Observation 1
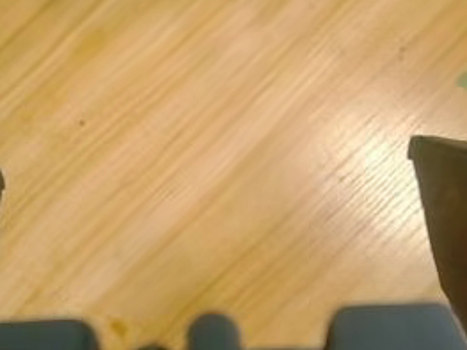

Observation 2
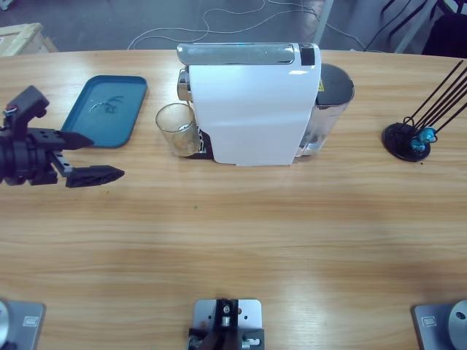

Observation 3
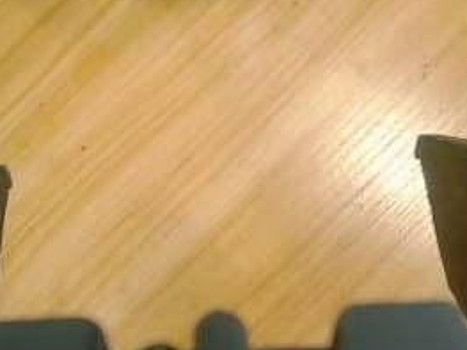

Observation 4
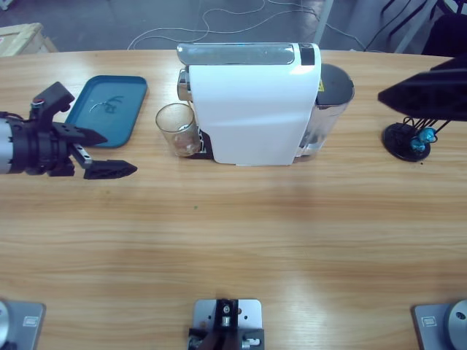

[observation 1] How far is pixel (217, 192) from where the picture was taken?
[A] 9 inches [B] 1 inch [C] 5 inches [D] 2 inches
A
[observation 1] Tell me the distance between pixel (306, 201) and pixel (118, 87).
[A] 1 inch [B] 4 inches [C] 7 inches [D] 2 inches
B
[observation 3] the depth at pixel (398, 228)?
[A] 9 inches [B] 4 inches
A
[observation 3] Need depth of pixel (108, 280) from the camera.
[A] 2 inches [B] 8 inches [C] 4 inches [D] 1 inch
B
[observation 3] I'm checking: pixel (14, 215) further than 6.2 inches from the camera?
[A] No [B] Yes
B
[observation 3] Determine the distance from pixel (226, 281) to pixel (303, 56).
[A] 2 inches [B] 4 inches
B
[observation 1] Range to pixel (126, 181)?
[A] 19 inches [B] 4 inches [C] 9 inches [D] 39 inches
C
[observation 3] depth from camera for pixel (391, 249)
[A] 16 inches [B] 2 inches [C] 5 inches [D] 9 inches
D
